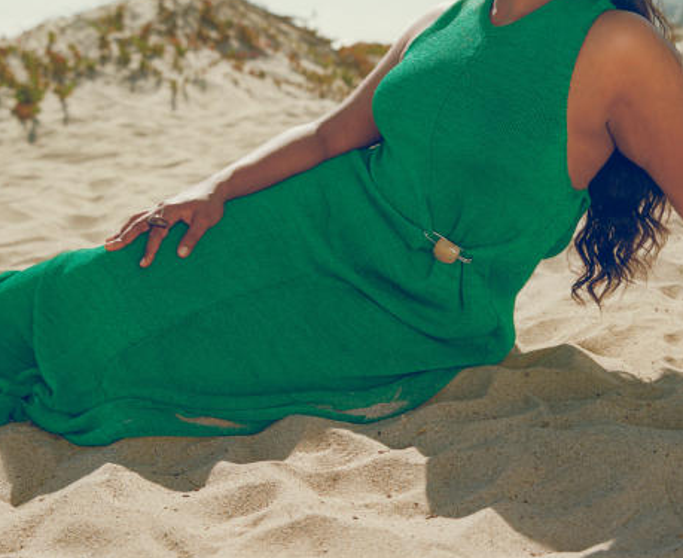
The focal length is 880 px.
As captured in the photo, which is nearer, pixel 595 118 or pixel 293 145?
pixel 595 118

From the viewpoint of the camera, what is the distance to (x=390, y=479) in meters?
2.00

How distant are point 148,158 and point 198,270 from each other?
383 cm

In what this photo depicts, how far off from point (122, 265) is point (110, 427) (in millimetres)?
419

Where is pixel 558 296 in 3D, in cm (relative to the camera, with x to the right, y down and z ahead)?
(81, 6, 328)

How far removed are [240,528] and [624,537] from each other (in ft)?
2.47

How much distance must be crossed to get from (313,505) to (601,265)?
1182mm

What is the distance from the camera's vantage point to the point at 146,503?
77.6 inches

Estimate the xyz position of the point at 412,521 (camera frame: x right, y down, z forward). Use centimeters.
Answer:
(15, 49, 182)

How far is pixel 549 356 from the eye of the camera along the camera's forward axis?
8.40 feet

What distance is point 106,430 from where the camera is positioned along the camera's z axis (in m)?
2.31

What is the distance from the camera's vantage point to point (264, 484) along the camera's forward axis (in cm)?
199

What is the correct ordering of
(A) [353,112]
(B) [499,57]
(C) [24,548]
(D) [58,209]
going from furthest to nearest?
(D) [58,209]
(A) [353,112]
(B) [499,57]
(C) [24,548]

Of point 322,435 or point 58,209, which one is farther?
point 58,209

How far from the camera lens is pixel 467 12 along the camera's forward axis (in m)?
2.36

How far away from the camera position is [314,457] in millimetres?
2128

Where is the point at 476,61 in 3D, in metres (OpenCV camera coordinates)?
(0.34, -0.55, 2.20)

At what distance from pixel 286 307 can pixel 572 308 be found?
47.7 inches

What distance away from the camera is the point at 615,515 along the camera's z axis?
1763 millimetres

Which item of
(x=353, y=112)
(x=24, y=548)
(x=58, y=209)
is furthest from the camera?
(x=58, y=209)

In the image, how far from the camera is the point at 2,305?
2486mm

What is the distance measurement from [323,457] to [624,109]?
44.3 inches

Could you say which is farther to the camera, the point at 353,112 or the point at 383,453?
the point at 353,112
